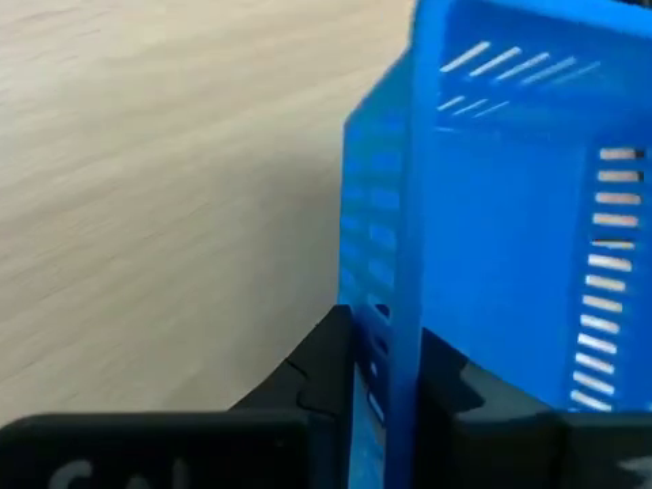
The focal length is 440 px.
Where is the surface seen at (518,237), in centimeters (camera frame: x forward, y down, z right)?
(16.1, -0.3, 7.0)

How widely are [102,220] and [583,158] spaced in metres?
0.161

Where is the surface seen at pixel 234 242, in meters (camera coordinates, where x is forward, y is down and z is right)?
(0.129, -0.001, -0.027)

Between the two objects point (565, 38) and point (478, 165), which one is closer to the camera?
point (565, 38)

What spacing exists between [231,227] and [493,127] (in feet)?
0.306

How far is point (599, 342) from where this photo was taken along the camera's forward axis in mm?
167

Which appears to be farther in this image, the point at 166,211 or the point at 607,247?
the point at 607,247

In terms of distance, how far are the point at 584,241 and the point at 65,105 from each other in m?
0.172

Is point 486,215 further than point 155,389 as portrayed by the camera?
Yes

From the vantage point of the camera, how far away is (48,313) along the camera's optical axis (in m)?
0.102

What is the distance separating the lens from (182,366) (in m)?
0.121

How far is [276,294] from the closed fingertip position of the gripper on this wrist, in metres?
0.038

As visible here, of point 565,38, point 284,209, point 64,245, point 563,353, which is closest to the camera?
point 565,38

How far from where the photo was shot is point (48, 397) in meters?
0.102

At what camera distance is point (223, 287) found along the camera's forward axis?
12.8cm

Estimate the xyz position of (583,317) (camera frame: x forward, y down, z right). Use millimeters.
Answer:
(170, 28, 100)

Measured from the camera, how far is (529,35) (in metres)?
0.082

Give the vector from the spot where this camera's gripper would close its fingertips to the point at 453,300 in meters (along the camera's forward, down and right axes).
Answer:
(0.045, 0.000, 0.035)

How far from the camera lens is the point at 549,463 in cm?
3.7

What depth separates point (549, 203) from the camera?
162 mm

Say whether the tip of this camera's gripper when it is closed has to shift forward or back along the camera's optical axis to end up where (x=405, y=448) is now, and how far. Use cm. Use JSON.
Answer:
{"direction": "back", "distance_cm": 3.9}

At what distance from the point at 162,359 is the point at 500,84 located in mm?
114

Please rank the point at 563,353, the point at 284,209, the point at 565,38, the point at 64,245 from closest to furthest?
the point at 565,38 → the point at 64,245 → the point at 284,209 → the point at 563,353

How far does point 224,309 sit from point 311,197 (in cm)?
4.5

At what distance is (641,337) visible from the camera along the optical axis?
15.1cm

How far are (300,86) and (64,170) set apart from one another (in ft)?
0.242

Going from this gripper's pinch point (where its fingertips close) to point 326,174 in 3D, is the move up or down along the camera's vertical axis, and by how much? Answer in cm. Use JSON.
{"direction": "up", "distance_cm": 4.4}
